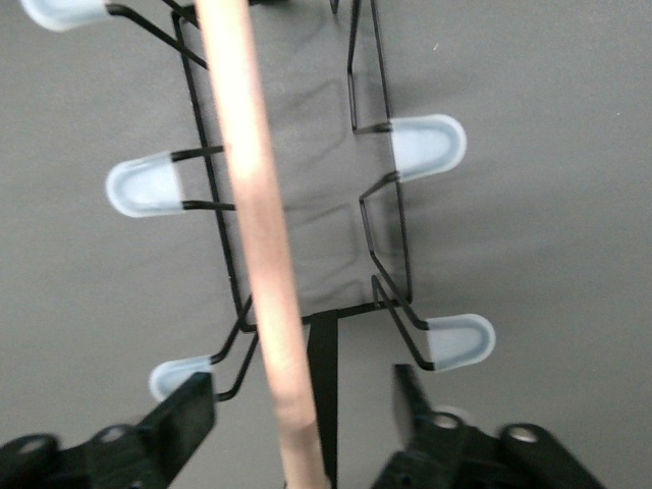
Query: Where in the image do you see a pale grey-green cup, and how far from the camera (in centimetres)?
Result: There isn't a pale grey-green cup in this view.
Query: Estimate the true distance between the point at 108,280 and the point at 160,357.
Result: 7.2 centimetres
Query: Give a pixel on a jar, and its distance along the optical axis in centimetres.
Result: I can't spot any jar.
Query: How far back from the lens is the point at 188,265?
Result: 29.8 centimetres
